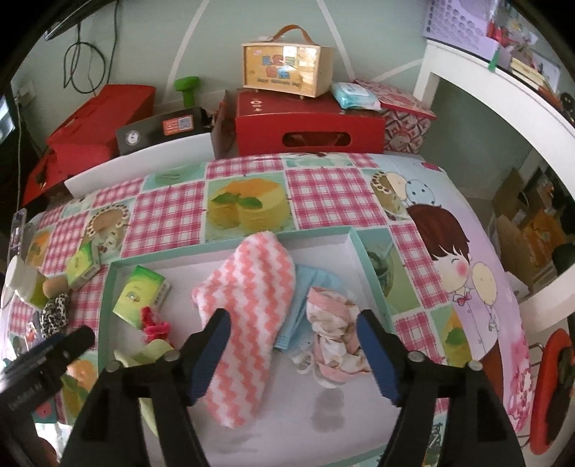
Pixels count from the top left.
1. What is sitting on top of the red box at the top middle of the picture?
A small wooden box with a handle
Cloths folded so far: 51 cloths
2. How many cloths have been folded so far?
So far, 51 cloths have been folded.
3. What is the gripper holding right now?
Nothing
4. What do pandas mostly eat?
Pandas mostly eat bamboo.
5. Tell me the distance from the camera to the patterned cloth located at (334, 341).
16.4cm
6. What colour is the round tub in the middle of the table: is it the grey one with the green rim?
Rectangular
